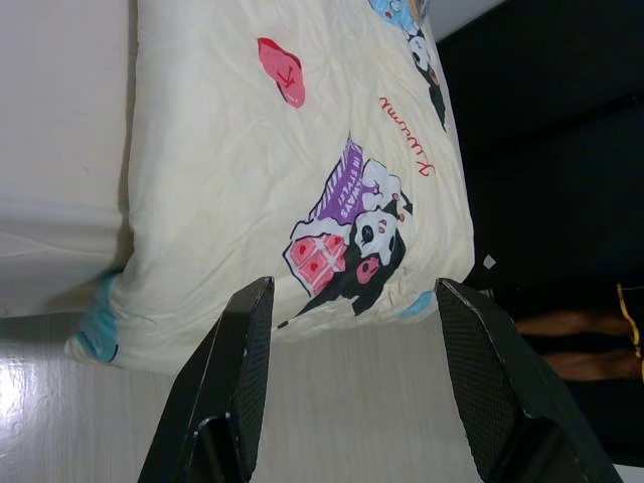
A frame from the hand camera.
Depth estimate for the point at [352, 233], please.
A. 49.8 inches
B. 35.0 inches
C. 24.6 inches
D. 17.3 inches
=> D. 17.3 inches
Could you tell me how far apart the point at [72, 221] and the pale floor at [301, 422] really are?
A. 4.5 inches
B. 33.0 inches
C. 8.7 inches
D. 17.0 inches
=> B. 33.0 inches
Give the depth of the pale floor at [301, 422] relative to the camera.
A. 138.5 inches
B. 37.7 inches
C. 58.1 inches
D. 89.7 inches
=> B. 37.7 inches
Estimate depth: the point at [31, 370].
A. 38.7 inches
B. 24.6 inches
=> B. 24.6 inches
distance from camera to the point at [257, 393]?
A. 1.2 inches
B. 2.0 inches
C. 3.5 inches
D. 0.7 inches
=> C. 3.5 inches
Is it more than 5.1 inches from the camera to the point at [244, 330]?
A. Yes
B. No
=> B. No
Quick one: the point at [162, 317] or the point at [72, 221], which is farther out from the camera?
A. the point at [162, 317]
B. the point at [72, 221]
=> A. the point at [162, 317]
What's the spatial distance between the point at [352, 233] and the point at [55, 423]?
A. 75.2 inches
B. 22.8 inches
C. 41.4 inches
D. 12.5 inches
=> B. 22.8 inches
